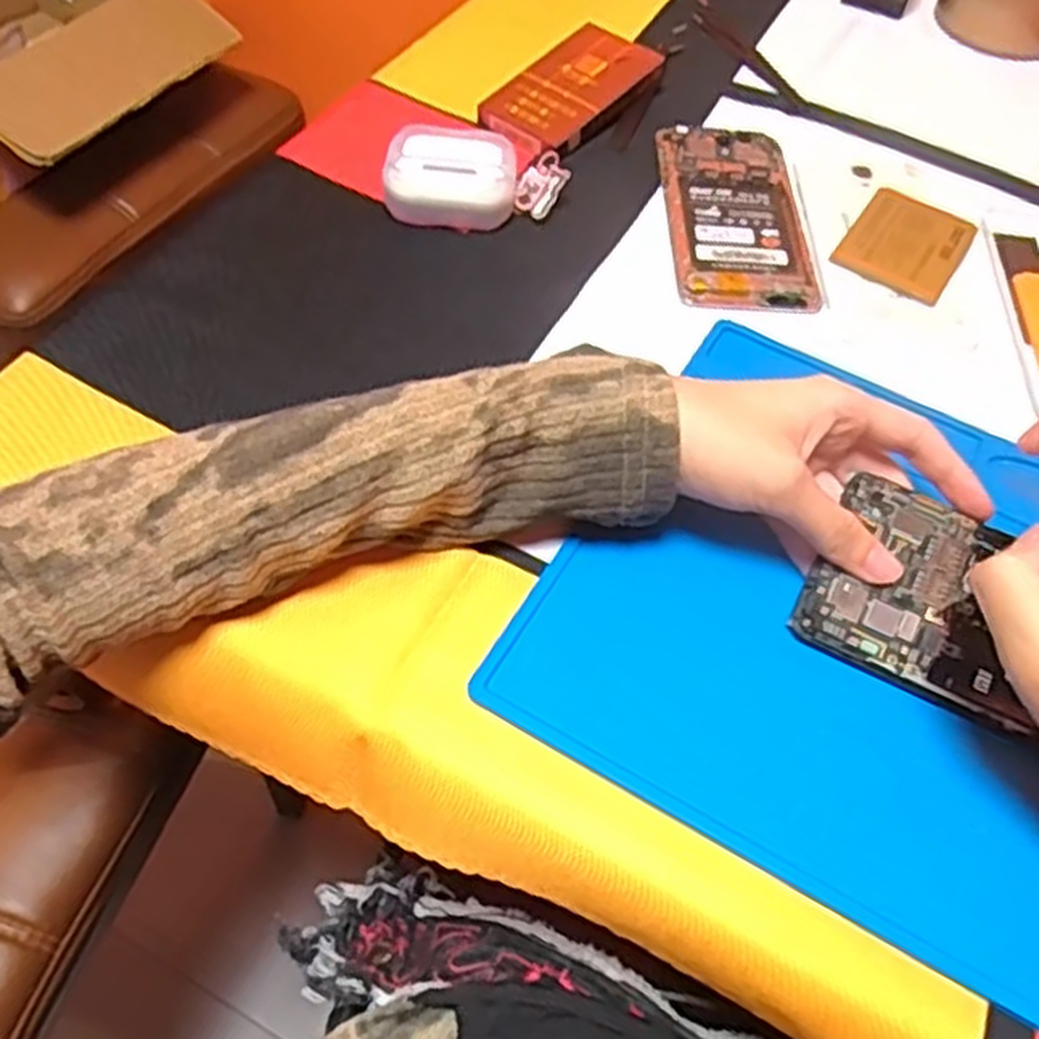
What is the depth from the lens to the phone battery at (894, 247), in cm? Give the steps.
Edges: (853, 222), (957, 269)
Real size across the view ≈ 5.8 cm
Size in the image = sqrt((957 - 853)^2 + (269 - 222)^2) = 114 px
Focal length ≈ 960 px
Depth = focal length * real size / size in the image = 960 * 5.8 / 114 = 48.8 cm
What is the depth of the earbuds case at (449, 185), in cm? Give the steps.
Edges: (382, 178), (516, 178)
Real size across the view ≈ 6.8 cm
Size in the image = 516 - 382 = 134 px
Depth = focal length * real size / size in the image = 960 * 6.8 / 134 = 48.7 cm
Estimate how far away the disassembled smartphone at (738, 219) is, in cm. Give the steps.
Edges: (738, 131), (738, 309)
Real size across the view ≈ 9.2 cm
Size in the image = 309 - 131 = 178 px
Depth = focal length * real size / size in the image = 960 * 9.2 / 178 = 49.6 cm
